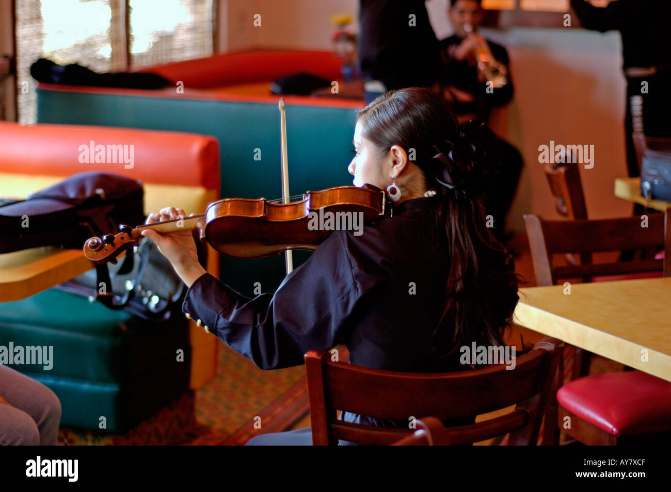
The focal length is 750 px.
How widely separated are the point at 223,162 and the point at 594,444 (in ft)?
6.61

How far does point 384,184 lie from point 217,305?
0.33m

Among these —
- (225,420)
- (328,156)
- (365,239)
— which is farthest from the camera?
(328,156)

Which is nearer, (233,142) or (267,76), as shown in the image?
(233,142)

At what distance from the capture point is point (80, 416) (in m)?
2.02

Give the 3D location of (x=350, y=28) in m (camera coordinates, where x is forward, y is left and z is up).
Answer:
(5.57, -0.11, 1.61)

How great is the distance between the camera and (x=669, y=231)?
1.78 meters

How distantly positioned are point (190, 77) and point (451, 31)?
1.72 metres

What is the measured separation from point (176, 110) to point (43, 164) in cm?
78

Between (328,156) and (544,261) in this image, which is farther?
(328,156)

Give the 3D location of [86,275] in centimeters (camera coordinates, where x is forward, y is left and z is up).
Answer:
(231, 76, -9)

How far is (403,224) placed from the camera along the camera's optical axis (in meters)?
1.14

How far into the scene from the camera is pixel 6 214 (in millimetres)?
1674

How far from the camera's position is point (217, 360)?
249 centimetres

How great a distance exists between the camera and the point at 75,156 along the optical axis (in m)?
2.48

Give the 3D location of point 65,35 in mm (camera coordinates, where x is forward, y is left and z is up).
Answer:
(3947, 1412, 1101)

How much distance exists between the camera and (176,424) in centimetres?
227

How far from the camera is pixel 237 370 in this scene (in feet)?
9.01

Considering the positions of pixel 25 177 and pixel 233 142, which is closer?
pixel 25 177

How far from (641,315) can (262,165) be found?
190cm

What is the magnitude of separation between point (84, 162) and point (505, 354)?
174 centimetres

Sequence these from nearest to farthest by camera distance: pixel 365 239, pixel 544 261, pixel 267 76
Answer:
pixel 365 239, pixel 544 261, pixel 267 76

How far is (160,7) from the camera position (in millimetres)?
4762
